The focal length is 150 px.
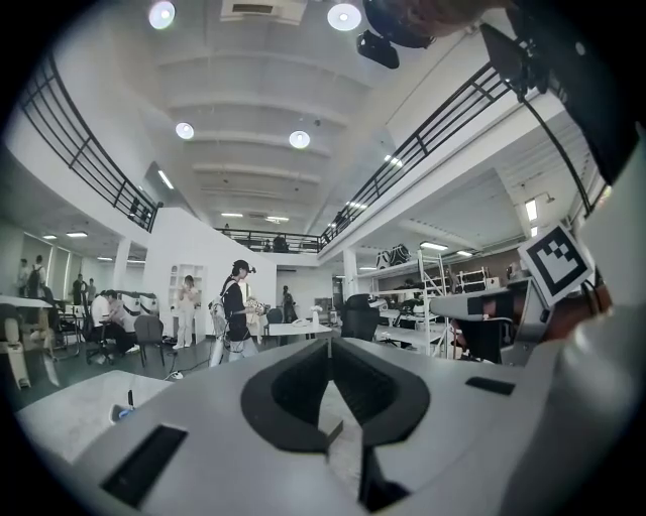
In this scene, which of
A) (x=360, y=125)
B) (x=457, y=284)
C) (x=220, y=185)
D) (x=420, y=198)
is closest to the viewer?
(x=457, y=284)

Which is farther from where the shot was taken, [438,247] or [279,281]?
[279,281]

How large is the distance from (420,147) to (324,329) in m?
3.225

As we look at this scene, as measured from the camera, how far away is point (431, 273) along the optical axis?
567.4 centimetres

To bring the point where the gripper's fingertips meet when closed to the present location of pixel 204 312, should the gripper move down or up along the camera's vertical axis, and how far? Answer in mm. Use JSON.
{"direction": "down", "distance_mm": 1229}

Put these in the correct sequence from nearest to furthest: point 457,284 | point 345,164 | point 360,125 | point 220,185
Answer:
point 457,284 → point 360,125 → point 345,164 → point 220,185

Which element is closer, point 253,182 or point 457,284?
point 457,284

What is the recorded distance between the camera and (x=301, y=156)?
15.597ft

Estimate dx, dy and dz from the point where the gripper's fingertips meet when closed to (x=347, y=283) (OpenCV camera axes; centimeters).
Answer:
(54.2, 50.4, 356.4)

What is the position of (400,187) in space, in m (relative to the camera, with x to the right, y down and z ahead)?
(1.162, -1.139, 2.090)

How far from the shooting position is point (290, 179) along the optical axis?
575.0 cm

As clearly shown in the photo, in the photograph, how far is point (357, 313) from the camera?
1.511 m

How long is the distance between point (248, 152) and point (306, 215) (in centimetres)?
433.4

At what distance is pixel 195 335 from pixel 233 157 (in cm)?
571.7

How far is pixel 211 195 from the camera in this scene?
589.3 cm

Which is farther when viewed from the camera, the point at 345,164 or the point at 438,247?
the point at 345,164

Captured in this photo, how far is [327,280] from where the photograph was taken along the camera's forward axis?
20.796ft

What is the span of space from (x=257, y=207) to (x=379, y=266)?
22.612 feet

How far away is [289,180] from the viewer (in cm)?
580.3

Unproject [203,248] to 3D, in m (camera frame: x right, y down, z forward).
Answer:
(-3.141, -0.327, 3.308)

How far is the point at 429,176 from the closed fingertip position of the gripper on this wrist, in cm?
244.0

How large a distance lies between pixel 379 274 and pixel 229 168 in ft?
20.924

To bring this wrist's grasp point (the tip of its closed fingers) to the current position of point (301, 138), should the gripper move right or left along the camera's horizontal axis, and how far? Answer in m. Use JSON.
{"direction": "left", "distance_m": 0.586}

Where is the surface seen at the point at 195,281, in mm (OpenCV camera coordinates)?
(-3229, 515, 3095)

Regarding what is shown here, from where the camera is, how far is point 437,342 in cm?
201.5

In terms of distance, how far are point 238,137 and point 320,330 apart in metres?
5.777

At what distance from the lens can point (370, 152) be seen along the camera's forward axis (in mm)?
4171
